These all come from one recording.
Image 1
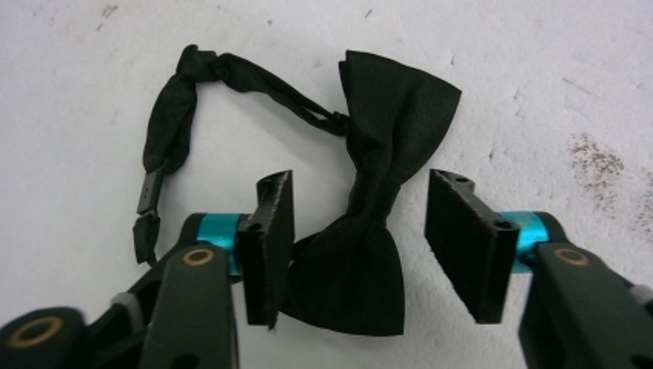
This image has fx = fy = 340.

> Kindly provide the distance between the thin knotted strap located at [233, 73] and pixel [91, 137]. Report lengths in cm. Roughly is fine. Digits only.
7
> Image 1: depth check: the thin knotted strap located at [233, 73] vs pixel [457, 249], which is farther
thin knotted strap located at [233, 73]
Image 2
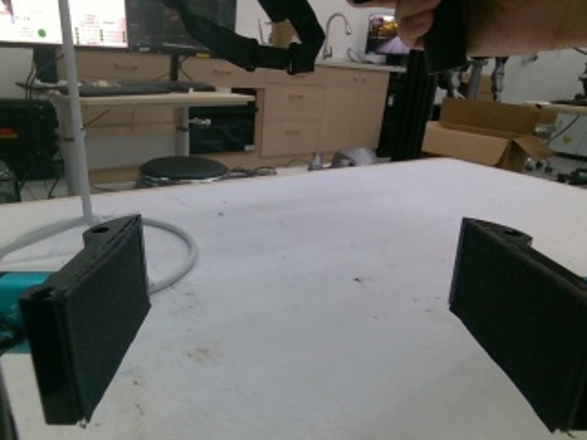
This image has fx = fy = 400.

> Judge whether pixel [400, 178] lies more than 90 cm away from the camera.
no
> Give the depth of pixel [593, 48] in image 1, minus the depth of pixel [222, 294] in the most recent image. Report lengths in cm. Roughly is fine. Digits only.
-14
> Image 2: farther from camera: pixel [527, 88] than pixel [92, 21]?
yes
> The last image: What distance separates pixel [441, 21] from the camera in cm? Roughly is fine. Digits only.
26
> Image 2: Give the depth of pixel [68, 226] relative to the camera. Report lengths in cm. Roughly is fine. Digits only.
35
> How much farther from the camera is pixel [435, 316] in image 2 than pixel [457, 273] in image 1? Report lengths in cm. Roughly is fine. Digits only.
19
